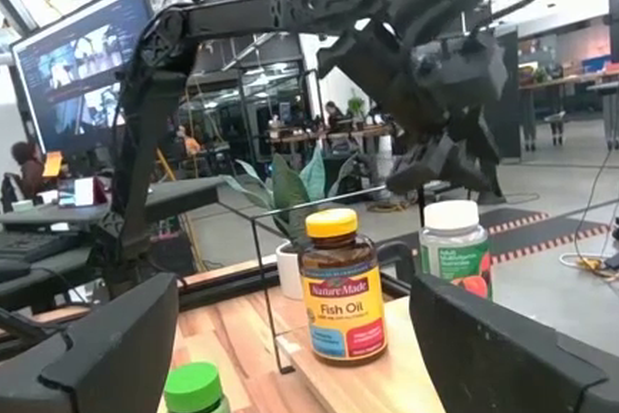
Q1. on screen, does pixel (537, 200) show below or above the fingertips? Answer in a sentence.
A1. In the photo, pixel (537, 200) is above the fingertips.

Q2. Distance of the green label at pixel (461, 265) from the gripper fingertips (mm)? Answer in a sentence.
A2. From the fingertips, the distance to the green label at pixel (461, 265) comes to 382 mm.

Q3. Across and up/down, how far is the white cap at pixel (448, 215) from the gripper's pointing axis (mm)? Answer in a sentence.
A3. Move the gripper 175 mm to the right and 105 mm down.

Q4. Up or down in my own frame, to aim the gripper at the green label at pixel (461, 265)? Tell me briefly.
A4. You'd move down.

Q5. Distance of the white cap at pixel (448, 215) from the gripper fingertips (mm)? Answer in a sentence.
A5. From the fingertips, the distance to the white cap at pixel (448, 215) comes to 384 mm.

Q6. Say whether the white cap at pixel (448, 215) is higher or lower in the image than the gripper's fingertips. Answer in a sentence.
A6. In the image, the white cap at pixel (448, 215) appears higher than the gripper's fingertips.

